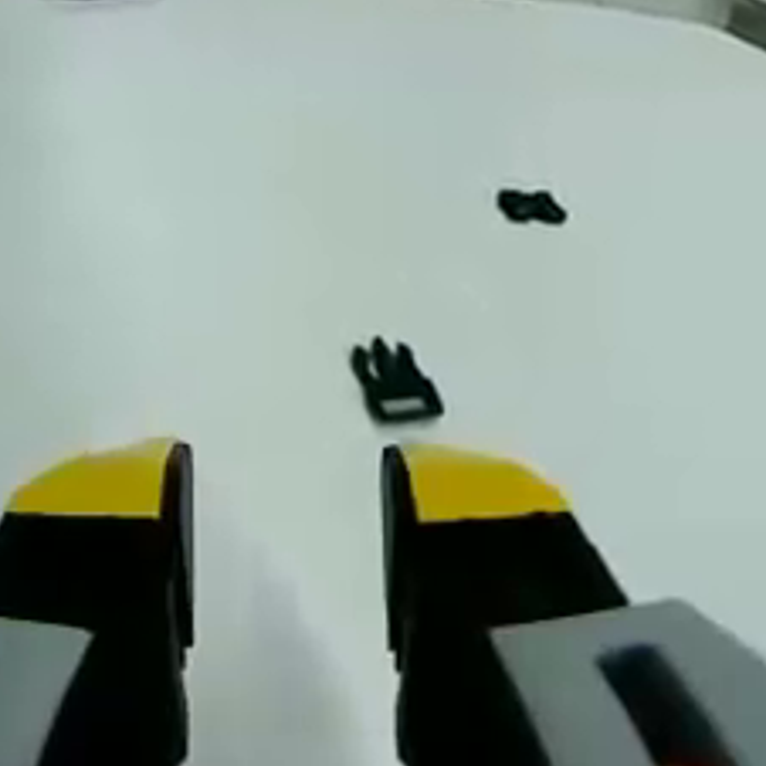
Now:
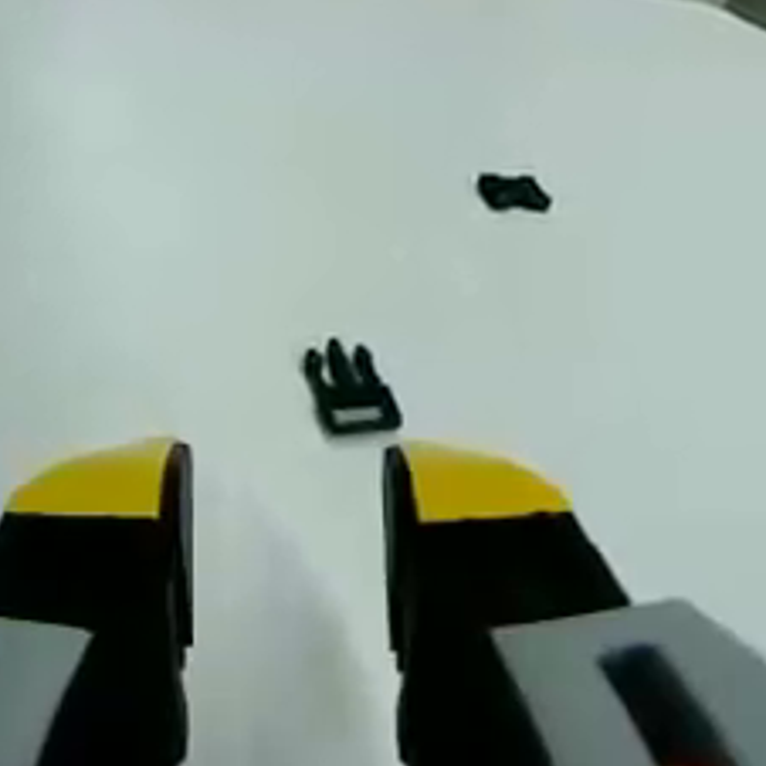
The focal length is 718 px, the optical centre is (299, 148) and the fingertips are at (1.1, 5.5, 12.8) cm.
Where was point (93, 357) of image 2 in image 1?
[111, 368]
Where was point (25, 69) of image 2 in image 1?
[53, 87]
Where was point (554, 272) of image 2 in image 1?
[565, 282]
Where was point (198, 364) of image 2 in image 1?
[218, 372]
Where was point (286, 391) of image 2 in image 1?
[324, 388]
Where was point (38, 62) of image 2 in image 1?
[65, 80]
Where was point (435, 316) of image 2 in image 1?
[456, 323]
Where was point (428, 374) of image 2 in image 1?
[460, 374]
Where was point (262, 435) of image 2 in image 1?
[276, 436]
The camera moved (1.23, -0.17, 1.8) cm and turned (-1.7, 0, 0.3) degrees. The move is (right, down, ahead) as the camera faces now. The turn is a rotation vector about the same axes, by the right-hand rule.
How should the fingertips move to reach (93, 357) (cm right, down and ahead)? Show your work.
Match in image 1: (111, 368)
Lens distortion: too large to triangulate
Depth: about 18.1 cm
Right of the camera: about -5.5 cm
Down from the camera: about 5.6 cm
From the fingertips = (right, down, depth) - fingertips = (-5.5, 5.6, 18.1) - (1.1, 5.5, 12.8) = (-6.6, 0.1, 5.3) cm
Between the fingers? no
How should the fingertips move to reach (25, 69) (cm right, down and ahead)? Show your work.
Match in image 1: (53, 87)
Lens distortion: too large to triangulate
Depth: about 32.7 cm
Right of the camera: about -13.2 cm
Down from the camera: about -3.8 cm
From the fingertips = (right, down, depth) - fingertips = (-13.2, -3.8, 32.7) - (1.1, 5.5, 12.8) = (-14.3, -9.3, 19.9) cm
Between the fingers? no
